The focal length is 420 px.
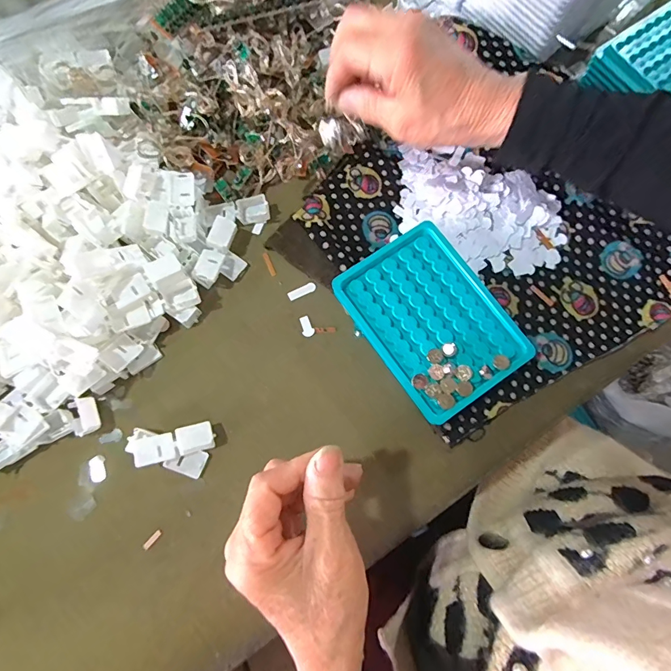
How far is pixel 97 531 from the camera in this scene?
294 millimetres

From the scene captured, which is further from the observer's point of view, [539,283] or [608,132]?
[539,283]

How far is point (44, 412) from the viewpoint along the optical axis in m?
0.296

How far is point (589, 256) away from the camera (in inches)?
13.77

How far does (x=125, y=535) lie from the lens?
0.295m

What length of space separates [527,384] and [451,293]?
92 mm

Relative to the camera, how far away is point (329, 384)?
1.059 ft

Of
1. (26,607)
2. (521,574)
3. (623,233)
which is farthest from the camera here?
(623,233)

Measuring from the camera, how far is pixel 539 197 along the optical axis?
1.169 ft

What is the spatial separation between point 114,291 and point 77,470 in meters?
0.135

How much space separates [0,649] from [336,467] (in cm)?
27.1

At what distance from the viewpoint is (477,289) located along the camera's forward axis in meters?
0.319

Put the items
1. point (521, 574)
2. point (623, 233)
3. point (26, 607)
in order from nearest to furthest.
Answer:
point (521, 574) < point (26, 607) < point (623, 233)

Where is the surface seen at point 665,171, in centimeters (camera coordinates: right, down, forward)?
(20.2, -10.1, 26.0)

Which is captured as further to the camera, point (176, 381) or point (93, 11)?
point (93, 11)

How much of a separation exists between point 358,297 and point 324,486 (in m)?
0.147

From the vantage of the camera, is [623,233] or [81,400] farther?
[623,233]

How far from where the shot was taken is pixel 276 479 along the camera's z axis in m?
0.219

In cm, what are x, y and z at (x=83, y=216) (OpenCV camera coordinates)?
(-19.0, -8.9, 31.2)

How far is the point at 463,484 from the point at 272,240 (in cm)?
24.4

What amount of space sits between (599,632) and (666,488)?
257 mm

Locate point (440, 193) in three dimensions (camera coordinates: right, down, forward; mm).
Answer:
(88, -118, 350)

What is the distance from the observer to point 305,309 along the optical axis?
341 millimetres
